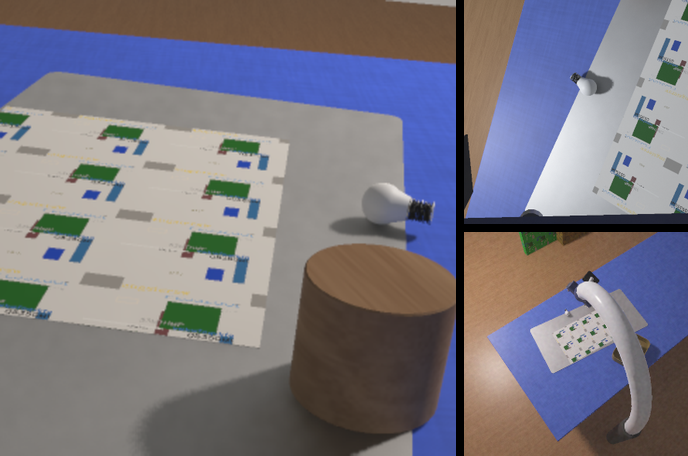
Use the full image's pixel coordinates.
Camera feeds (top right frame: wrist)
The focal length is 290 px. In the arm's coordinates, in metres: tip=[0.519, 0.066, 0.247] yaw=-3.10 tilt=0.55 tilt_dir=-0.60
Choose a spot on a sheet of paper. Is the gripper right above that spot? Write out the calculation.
Sheet of paper: at (683, 110)
Spot straight below the gripper: (672, 122)
Offset right in the picture ~ 0.015 m
Offset up in the picture ~ 0.015 m
Picture right, in the arm's axes = (cos(yaw), sin(yaw)) = (cos(-3.10), sin(-3.10)) = (-0.999, -0.042)
Picture up, in the arm's axes = (-sin(yaw), cos(yaw)) = (0.042, -0.999)
Move = offset right * picture right + offset up * picture up = 0.015 * (-0.999, -0.042) + 0.015 * (0.042, -0.999) = (-0.014, -0.016) m
Goal = tip + move = (0.519, 0.066) + (-0.014, -0.016) = (0.505, 0.050) m
Distance to move = sqrt((-0.014)**2 + (-0.016)**2) = 0.021 m
Lined up (within 0.02 m)? 0.021 >= 0.02, so no
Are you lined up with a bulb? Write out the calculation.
Bulb: at (584, 84)
Spot straight below the gripper: (672, 122)
Offset right in the picture ~ -0.109 m
Offset up in the picture ~ 0.055 m
Picture right, in the arm's axes = (cos(yaw), sin(yaw)) = (cos(-3.10), sin(-3.10)) = (-0.999, -0.042)
Picture up, in the arm's axes = (-sin(yaw), cos(yaw)) = (0.042, -0.999)
Move = offset right * picture right + offset up * picture up = -0.109 * (-0.999, -0.042) + 0.055 * (0.042, -0.999) = (0.111, -0.050) m
Goal = tip + move = (0.519, 0.066) + (0.111, -0.050) = (0.630, 0.016) m
Distance to move = sqrt(0.111**2 + (-0.050)**2) = 0.122 m
Lined up (within 0.02 m)? 0.122 >= 0.02, so no
